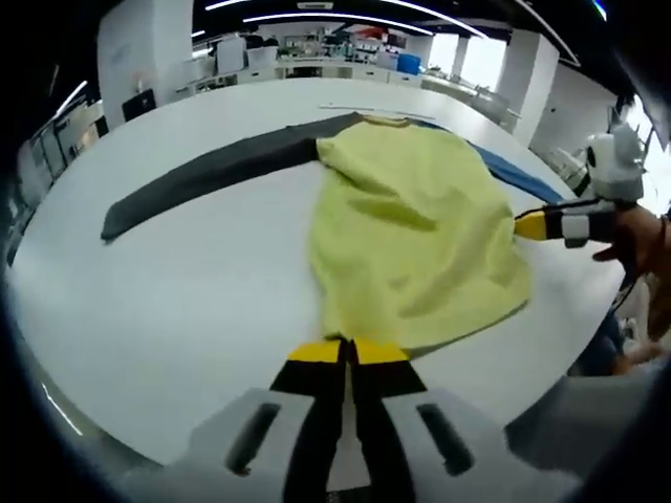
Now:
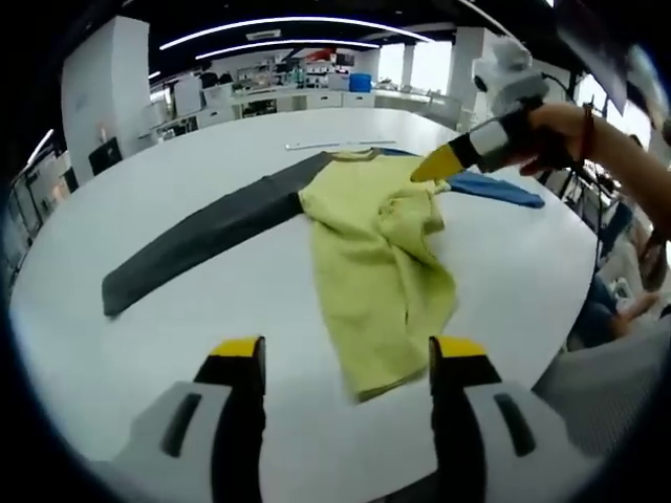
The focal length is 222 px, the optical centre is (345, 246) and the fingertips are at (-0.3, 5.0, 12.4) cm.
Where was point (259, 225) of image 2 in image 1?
[270, 166]
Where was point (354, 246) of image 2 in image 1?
[367, 198]
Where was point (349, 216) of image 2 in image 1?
[369, 169]
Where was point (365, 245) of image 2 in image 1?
[379, 199]
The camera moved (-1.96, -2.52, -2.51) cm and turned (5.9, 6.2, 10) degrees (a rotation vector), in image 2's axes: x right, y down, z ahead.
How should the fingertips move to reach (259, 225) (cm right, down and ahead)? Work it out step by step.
In image 1: (270, 166)
Lens distortion: too large to triangulate
Depth ≈ 26.1 cm
Right of the camera ≈ -10.7 cm
Down from the camera ≈ -2.6 cm
Offset = (right, down, depth) − fingertips = (-10.7, -2.6, 26.1) − (-0.3, 5.0, 12.4) = (-10.4, -7.6, 13.7) cm
If I closed now, would that point be between the fingertips? no
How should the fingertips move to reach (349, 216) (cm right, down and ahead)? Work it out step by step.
In image 1: (369, 169)
Lens distortion: too large to triangulate
Depth ≈ 27.0 cm
Right of the camera = (x − centre x) × depth / focal length = (349 − 345) × 27.0 / 222 = 0.5 cm
Down from the camera = (y − centre y) × depth / focal length = (216 − 246) × 27.0 / 222 = -3.6 cm
Offset = (right, down, depth) − fingertips = (0.5, -3.6, 27.0) − (-0.3, 5.0, 12.4) = (0.8, -8.6, 14.6) cm
If I closed now, would that point be between the fingertips? no
